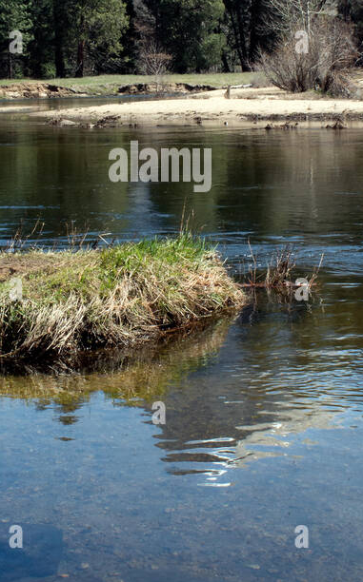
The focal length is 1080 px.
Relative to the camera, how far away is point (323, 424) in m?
8.80

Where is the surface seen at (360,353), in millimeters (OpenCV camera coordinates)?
(1782, 615, 10863)

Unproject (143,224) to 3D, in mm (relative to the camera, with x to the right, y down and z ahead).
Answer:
(-653, -1136, 18442)

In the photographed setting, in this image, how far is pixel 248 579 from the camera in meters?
6.20

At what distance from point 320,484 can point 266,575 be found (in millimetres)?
1447

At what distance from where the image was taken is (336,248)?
16.6 m

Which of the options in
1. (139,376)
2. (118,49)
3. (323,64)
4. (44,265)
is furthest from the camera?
(118,49)

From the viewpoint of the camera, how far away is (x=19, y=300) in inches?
424

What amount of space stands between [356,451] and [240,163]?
70.9ft

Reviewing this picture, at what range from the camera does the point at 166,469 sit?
311 inches

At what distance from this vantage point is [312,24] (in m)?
54.9

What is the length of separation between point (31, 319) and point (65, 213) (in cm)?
962

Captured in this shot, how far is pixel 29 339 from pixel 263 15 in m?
71.4

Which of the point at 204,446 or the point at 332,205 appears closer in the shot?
the point at 204,446

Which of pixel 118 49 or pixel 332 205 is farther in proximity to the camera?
pixel 118 49

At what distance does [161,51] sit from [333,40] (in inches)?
1161

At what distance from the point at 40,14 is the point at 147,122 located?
35754mm

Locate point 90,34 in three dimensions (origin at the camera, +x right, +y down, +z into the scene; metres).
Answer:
(-6.55, -18.57, 76.91)

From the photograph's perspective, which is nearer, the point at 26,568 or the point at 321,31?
the point at 26,568

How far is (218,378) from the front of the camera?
9994 mm

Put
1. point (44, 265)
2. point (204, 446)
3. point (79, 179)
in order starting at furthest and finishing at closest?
point (79, 179) → point (44, 265) → point (204, 446)

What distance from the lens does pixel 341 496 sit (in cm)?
736

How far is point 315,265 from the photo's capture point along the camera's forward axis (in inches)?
597
